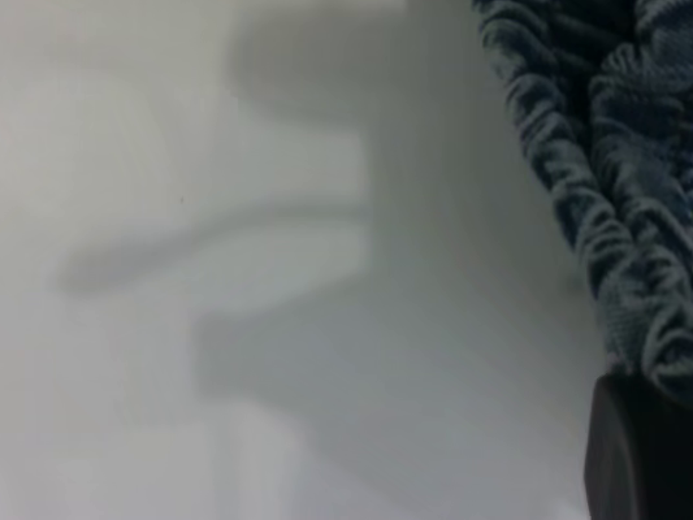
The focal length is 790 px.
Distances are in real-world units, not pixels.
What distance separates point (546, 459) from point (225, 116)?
0.391 ft

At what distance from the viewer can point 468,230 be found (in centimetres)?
20.1

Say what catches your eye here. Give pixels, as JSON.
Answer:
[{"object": "ruched band", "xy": [644, 129]}]

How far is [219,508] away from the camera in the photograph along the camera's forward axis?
20.4cm

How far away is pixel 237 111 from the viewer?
0.651ft

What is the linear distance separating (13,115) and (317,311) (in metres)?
0.089

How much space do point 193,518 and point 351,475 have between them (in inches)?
1.63

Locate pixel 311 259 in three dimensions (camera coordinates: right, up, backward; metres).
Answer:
(-0.009, 0.000, -0.201)

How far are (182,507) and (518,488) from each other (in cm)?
8.5

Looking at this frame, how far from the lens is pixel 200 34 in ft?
0.650

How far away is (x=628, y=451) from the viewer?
4.04 inches

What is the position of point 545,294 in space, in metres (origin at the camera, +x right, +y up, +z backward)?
(0.051, -0.009, -0.202)

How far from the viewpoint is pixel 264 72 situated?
0.650ft

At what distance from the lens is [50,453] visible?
0.669 ft

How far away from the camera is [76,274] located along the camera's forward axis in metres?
0.201
